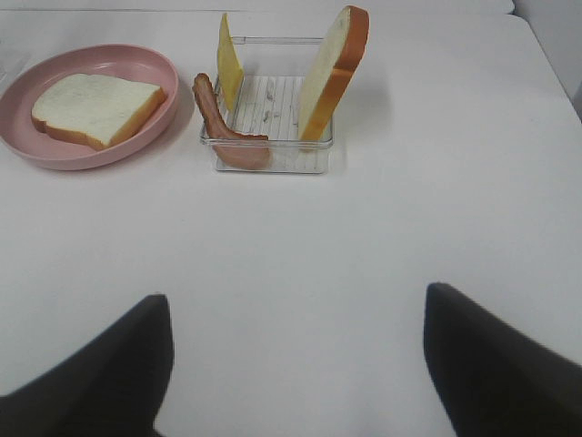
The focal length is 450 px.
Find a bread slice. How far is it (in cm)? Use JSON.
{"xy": [95, 111], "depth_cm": 51.2}
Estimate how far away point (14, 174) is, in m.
0.488
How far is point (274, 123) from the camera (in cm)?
52.8
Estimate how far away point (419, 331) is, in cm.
36.3
